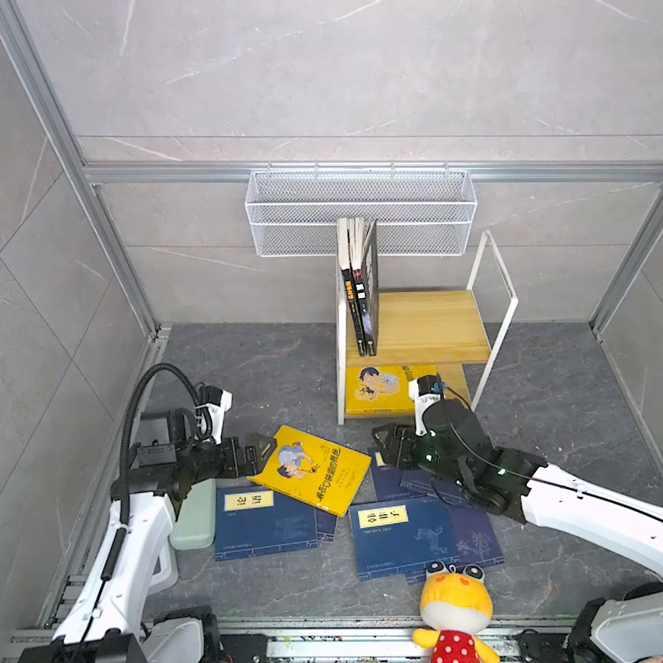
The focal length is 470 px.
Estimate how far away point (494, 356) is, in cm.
88.0
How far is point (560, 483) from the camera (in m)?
0.548
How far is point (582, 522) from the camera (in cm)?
51.9
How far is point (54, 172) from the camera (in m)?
0.887
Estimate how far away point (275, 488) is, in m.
0.913
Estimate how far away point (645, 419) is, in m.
1.109
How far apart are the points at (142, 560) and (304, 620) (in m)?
0.421
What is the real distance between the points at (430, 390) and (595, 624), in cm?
38.8
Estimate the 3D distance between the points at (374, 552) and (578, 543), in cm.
38.2
